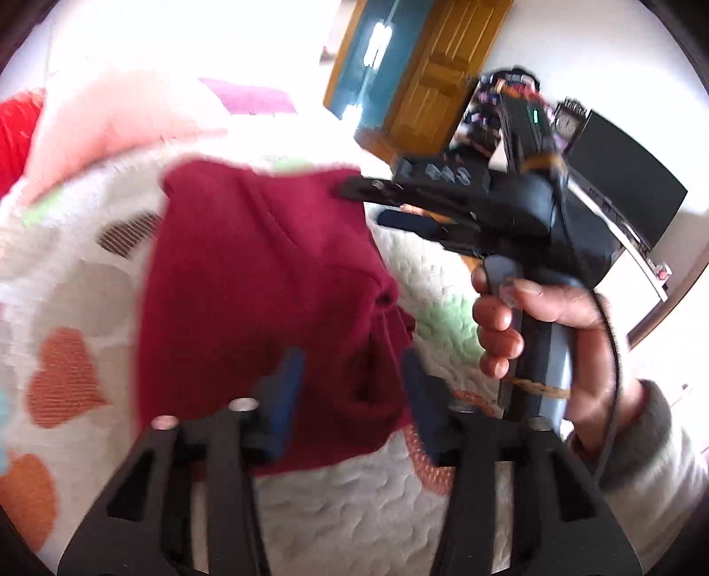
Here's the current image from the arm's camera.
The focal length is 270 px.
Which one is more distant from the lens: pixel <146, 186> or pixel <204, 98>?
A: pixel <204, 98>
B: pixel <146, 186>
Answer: A
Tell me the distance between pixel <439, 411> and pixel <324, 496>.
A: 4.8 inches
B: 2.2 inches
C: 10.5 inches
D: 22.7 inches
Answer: A
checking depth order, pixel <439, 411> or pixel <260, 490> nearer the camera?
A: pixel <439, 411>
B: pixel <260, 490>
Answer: A
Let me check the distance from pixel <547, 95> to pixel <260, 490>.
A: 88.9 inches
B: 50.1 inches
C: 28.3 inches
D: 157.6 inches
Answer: A
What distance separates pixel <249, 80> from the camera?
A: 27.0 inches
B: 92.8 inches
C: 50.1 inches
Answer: A
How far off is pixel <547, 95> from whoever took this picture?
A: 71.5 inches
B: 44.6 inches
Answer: B
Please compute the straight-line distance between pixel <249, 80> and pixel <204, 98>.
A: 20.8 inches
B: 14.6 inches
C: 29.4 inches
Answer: A
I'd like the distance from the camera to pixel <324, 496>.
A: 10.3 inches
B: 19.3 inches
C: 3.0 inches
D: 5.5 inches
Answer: D
